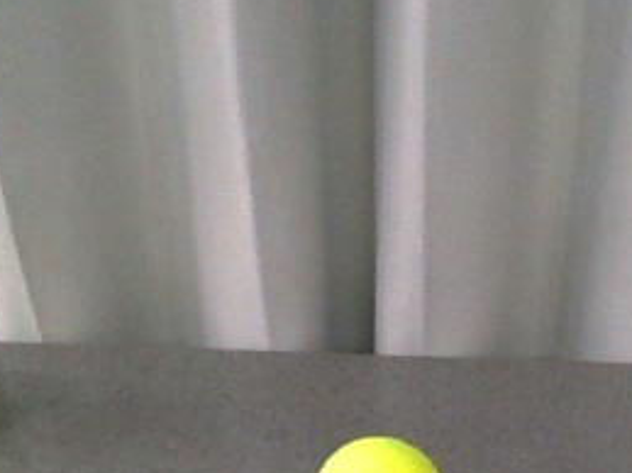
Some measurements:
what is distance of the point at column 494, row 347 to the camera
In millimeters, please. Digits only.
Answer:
709
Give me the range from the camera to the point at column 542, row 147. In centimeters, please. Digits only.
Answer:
65.2
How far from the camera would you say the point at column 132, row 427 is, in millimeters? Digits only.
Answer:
630
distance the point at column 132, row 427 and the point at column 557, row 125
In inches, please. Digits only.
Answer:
13.5
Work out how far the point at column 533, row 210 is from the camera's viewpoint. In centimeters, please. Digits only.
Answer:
66.9
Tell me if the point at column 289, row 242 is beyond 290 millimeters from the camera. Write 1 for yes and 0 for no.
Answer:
1
